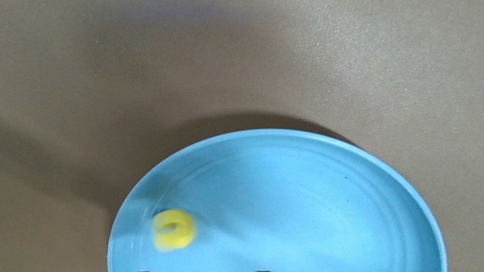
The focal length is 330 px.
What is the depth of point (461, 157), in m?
0.18
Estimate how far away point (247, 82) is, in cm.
17.6
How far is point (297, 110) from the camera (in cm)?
17.9
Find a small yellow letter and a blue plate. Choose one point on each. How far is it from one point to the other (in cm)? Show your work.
Small yellow letter: at (174, 230), depth ≈ 20.4 cm
Blue plate: at (333, 241), depth ≈ 20.1 cm
Difference in the image plane ≈ 9.8 cm
Depth difference = 20.4 − 20.1 = 0.3 cm
Total distance = √(difference in the image plane² + depth difference²) = √(9.8² + 0.3²) = 9.8 cm
